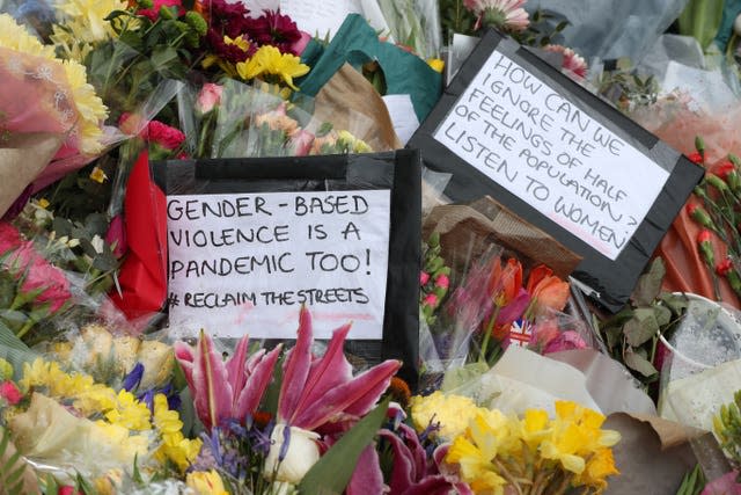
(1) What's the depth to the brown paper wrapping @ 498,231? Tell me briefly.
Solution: The brown paper wrapping @ 498,231 sits about 1.82 meters away.
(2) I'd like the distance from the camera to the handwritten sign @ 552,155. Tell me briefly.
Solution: 2.02 meters from the camera.
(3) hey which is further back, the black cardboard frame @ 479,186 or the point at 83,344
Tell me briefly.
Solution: The black cardboard frame @ 479,186 is farther.
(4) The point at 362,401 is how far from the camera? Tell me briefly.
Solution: 1.39 meters, roughly.
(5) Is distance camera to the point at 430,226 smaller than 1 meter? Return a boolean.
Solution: False
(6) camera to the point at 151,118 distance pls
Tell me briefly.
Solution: It's roughly 1.79 meters from the lens.
